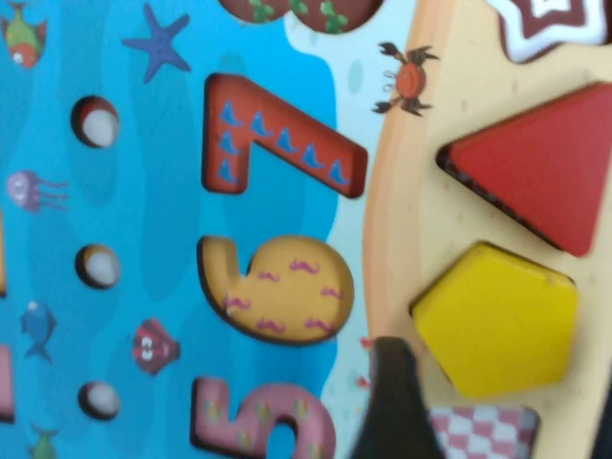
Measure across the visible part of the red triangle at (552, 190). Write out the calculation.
True span: about 3.2 cm
Edges: (520, 114), (579, 255)
Span in the image = sqrt((579 - 520)^2 + (255 - 114)^2) = 153 px
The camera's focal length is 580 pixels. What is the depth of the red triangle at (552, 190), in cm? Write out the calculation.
Distance from the camera = focal length * true span / span in the image = 580 * 3.2 / 153 = 12.1 cm
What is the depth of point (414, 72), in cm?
12.1
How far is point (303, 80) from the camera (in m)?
0.124
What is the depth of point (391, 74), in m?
0.121
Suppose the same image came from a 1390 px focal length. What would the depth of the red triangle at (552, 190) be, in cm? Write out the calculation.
Distance from the camera = focal length * true span / span in the image = 1390 * 3.2 / 153 = 29.1 cm
